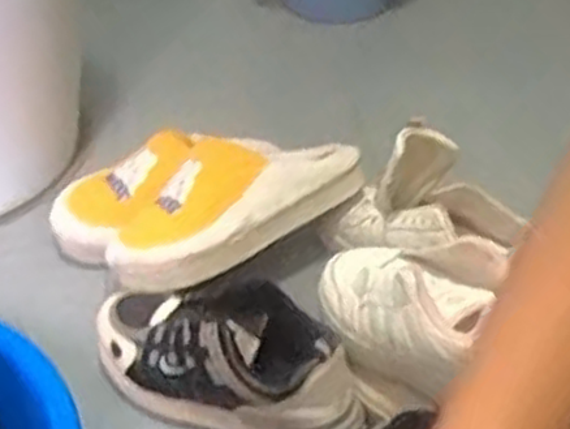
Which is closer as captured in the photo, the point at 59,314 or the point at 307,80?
the point at 59,314

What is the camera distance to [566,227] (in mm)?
374

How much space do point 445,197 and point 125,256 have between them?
11.33 inches

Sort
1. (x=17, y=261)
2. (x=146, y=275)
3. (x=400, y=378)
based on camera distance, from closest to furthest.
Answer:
1. (x=400, y=378)
2. (x=146, y=275)
3. (x=17, y=261)

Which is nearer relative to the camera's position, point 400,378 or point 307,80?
point 400,378

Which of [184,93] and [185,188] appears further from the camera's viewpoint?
[184,93]

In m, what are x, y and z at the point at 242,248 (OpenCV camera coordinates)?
(-0.037, 0.029, 0.765)

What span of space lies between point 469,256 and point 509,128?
1247 mm

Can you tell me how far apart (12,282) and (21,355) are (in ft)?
0.668

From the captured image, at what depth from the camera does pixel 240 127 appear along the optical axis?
4.810ft

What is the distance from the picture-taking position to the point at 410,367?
2.042 ft

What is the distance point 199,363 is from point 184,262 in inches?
4.25

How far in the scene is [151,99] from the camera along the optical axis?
127.6cm

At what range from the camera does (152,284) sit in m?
0.742

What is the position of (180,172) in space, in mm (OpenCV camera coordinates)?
(-94, -37, 789)

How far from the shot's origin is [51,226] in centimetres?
84.7

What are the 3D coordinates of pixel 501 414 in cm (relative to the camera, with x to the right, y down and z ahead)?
(8.4, 7.8, 35.0)

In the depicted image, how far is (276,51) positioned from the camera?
4.789 feet

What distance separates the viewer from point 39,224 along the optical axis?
0.872 metres

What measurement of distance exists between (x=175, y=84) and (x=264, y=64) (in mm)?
200

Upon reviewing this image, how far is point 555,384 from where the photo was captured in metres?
0.354

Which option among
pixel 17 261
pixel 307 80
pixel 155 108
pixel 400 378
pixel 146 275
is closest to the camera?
pixel 400 378

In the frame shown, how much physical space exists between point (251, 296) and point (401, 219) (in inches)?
6.90
